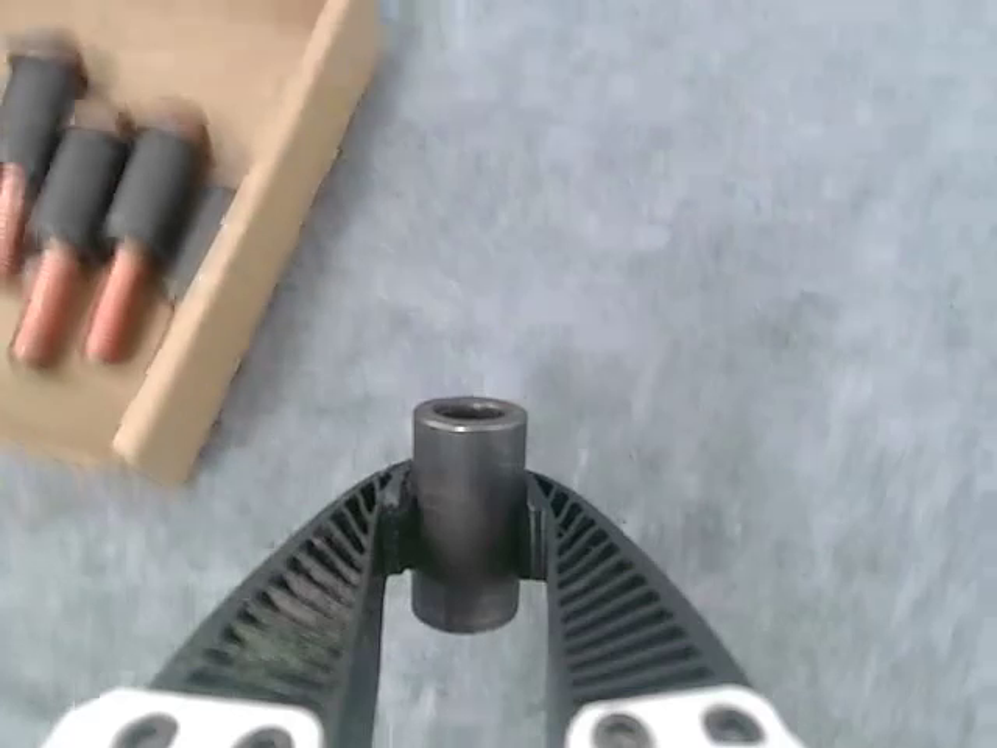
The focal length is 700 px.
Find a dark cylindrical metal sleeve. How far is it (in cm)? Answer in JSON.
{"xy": [469, 451], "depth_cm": 11.6}
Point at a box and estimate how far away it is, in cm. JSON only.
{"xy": [161, 413], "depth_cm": 15.5}
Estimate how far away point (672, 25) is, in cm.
27.0
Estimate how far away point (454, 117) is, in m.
0.239
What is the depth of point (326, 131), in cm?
20.2
